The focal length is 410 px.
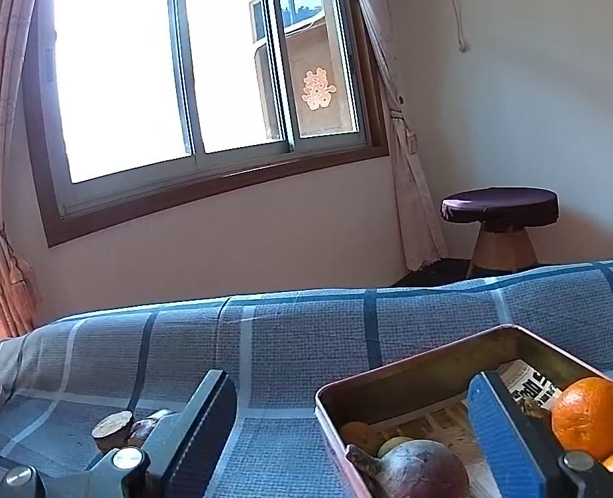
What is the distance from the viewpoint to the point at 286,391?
0.983 ft

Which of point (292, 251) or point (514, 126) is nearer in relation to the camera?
point (292, 251)

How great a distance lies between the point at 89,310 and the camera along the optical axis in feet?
3.581

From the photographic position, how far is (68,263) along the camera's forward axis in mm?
1044

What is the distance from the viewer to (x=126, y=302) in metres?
1.190

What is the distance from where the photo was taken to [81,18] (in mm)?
1071

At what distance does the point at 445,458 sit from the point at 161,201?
4.177 ft

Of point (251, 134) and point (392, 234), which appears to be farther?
point (392, 234)

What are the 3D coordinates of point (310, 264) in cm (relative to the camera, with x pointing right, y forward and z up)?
(1.6, 183.3, -7.0)

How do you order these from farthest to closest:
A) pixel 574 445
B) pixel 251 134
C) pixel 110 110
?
pixel 251 134 → pixel 110 110 → pixel 574 445

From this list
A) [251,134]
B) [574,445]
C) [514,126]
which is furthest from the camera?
[514,126]

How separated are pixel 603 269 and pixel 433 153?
228.8 centimetres

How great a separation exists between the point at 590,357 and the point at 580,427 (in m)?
0.121

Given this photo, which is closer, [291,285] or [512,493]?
[512,493]

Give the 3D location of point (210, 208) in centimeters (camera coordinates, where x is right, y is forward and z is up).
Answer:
(-34.4, 143.0, 14.7)

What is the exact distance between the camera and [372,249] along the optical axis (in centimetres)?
219.7

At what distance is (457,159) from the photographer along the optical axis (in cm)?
233.2

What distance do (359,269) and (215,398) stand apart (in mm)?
2025

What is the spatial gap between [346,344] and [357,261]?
1.801 metres

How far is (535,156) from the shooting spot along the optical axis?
2.032 m

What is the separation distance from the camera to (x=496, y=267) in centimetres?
183.4

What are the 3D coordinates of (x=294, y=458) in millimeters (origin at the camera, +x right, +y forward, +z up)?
(-10, 239, -135)

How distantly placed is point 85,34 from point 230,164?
0.773 metres
